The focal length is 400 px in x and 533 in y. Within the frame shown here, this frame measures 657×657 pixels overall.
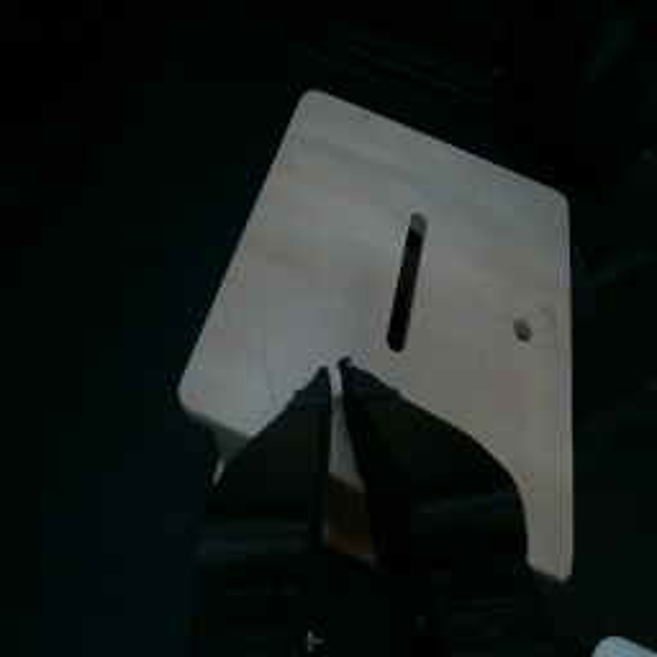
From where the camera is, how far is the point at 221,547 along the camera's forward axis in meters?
0.07

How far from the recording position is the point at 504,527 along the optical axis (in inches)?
2.81

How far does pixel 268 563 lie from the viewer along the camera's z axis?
6.9cm
